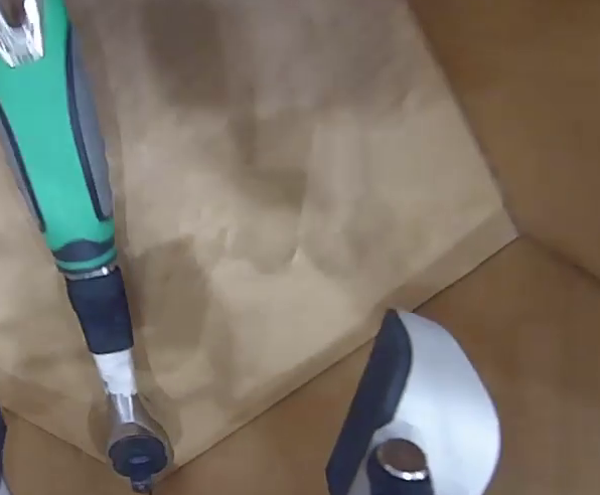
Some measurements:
1. Compared with the point at (220, 448), is the ratchet wrench seen at (48, 145) farther from the camera?
No
2. Compared with the point at (292, 68), is the point at (290, 238) farther from the camera?
Yes
3. Compared with the point at (90, 36), is the point at (46, 314) farther from the camera?
Yes
4. distance the ratchet wrench seen at (48, 145) and the point at (290, 238)
Answer in cm. Round it. Just the number.
10
5. What distance is the point at (542, 346) from the camera at? Answer in cm. Round it. Just the number.
18
6. Is the point at (420, 17) less than 9 centimetres away from where the picture was taken?
No
7. Judging from the image, how far is the point at (220, 448) from the point at (420, 17)? Answer in cm. Round it. Just the number.
20
